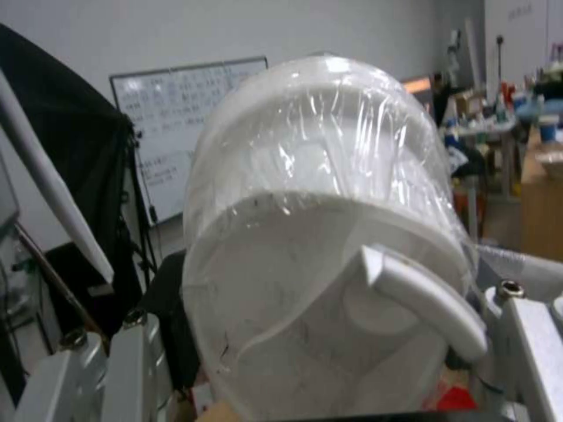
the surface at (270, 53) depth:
272.1 centimetres
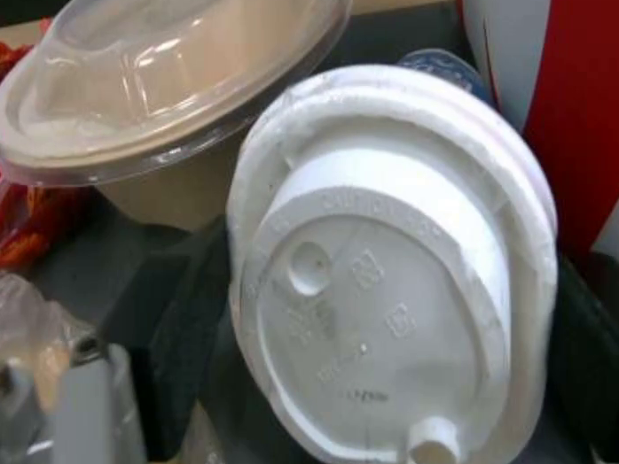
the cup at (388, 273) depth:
10.1 centimetres
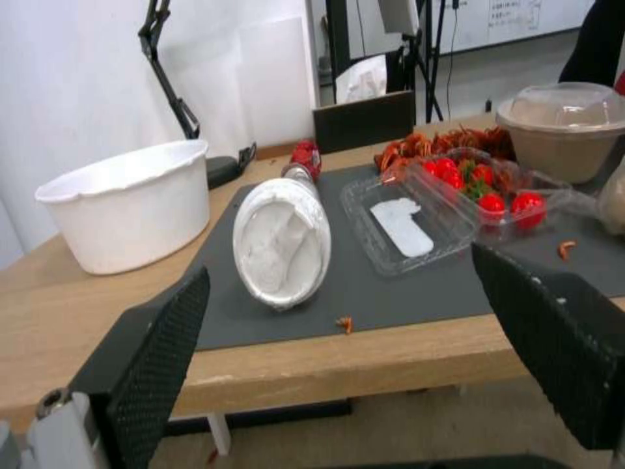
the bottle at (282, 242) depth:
27.4 centimetres
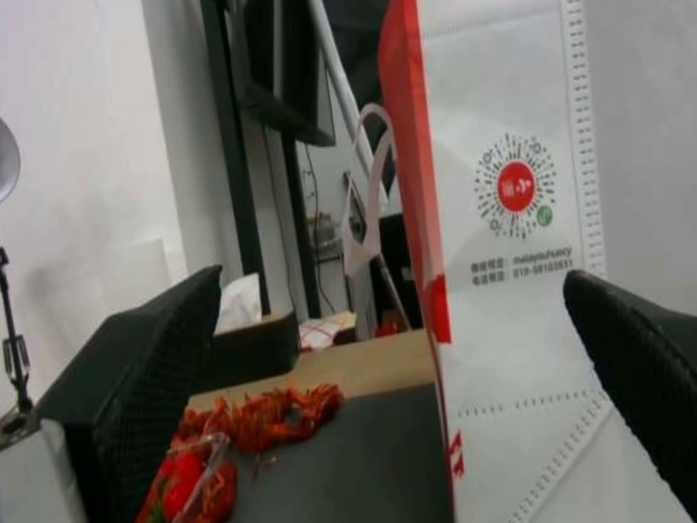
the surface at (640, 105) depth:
21.2 centimetres
